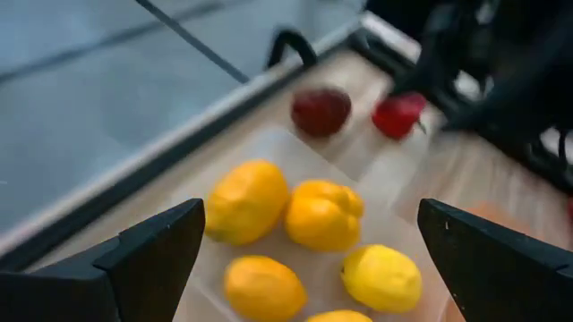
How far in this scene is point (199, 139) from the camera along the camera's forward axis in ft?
1.225

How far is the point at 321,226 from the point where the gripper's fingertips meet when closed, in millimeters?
172

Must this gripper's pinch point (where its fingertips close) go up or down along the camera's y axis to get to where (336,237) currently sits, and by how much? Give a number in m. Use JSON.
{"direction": "down", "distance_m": 0.053}

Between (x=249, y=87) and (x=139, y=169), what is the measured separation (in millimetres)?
210

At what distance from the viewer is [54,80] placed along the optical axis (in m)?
1.395

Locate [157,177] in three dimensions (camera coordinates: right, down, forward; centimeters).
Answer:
(-15.3, 1.7, 33.7)

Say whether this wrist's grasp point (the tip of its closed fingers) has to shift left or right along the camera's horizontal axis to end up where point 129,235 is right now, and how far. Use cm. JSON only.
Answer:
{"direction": "left", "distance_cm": 5.1}

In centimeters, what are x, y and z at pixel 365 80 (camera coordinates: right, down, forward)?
(15.0, -16.1, 55.9)

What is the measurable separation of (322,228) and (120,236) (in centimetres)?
21.9

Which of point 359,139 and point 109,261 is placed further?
point 359,139

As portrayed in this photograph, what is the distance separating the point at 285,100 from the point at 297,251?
24.5 cm

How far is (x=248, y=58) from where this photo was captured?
73.39 inches

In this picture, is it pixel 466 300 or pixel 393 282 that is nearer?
pixel 466 300

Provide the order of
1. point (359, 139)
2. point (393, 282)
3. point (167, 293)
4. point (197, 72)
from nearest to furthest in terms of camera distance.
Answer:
point (167, 293), point (393, 282), point (359, 139), point (197, 72)

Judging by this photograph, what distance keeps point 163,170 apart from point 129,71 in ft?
4.884

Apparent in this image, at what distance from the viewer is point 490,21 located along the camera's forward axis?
220 millimetres

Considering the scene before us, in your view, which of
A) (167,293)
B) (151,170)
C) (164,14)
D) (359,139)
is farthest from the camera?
(164,14)

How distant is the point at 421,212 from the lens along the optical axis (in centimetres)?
10.7

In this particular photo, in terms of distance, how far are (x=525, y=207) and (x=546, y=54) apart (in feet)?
1.393

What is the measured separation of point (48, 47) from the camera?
1.500 meters

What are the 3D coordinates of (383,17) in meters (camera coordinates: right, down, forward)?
(0.492, -0.754, 1.486)

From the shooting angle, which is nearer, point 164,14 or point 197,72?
point 197,72

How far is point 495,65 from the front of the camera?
213 millimetres

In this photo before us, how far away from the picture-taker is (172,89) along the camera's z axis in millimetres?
1548

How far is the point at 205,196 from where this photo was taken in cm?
34.0

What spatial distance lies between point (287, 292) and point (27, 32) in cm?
203.6

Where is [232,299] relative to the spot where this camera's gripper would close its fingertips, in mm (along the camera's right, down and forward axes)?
(-58, 98, 139)
